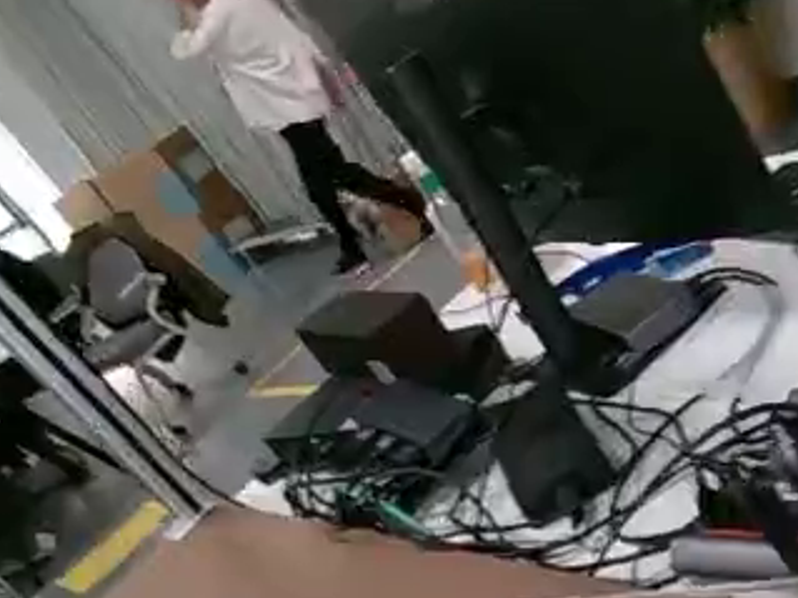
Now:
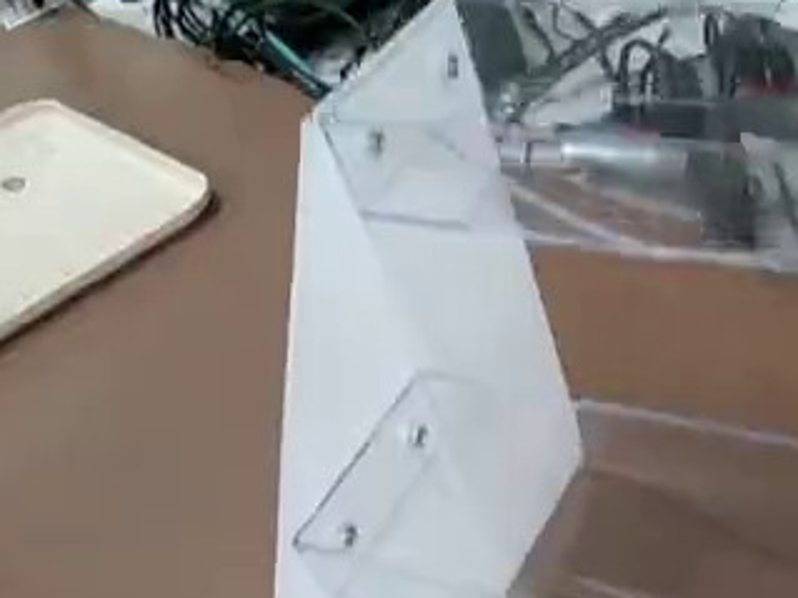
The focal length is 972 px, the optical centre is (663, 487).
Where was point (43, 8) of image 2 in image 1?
[200, 512]
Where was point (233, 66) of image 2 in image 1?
[357, 533]
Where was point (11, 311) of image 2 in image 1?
out of view
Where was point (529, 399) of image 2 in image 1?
out of view
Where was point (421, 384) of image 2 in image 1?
out of view
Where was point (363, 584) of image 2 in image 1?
out of view
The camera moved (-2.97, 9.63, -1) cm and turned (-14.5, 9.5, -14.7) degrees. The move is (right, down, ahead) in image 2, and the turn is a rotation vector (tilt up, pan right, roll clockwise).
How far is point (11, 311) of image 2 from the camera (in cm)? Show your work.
In image 1: out of view, so can't triangulate
Depth by eye ≈ 61.9 cm
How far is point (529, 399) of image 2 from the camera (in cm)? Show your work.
In image 1: out of view, so can't triangulate
Depth by eye ≈ 40.3 cm
